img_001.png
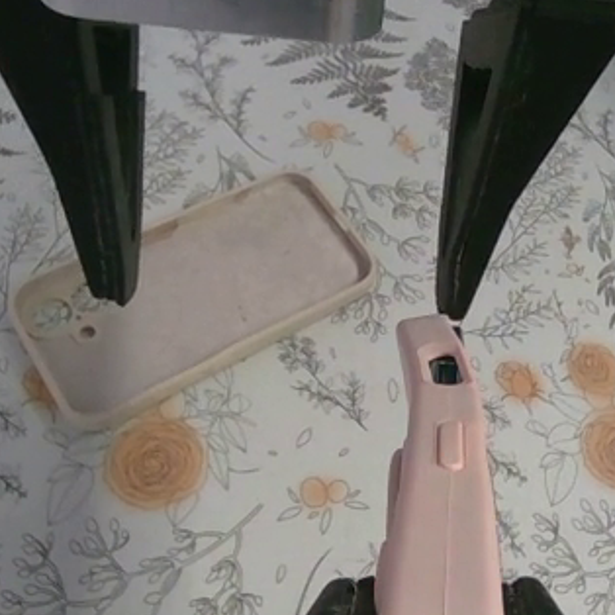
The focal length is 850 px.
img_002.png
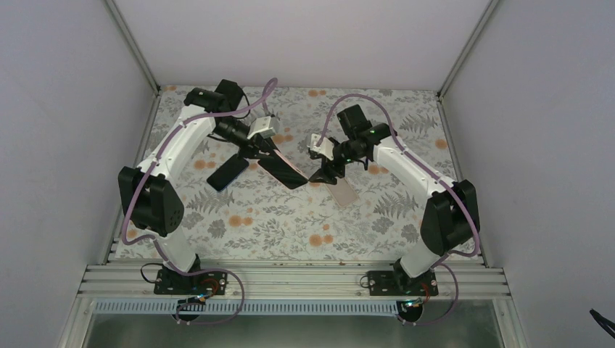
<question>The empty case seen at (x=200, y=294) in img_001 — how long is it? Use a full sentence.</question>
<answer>End to end, the empty case seen at (x=200, y=294) in img_001 spans about 152 millimetres.</answer>
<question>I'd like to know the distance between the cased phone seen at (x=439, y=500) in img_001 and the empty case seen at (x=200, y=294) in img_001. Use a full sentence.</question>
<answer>In the real scene, the cased phone seen at (x=439, y=500) in img_001 and the empty case seen at (x=200, y=294) in img_001 are separated by 305 millimetres, point to point.</answer>
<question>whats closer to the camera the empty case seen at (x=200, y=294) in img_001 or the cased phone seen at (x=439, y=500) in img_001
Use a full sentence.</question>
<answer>Between the empty case seen at (x=200, y=294) in img_001 and the cased phone seen at (x=439, y=500) in img_001, the one more in the foreground is the cased phone.</answer>
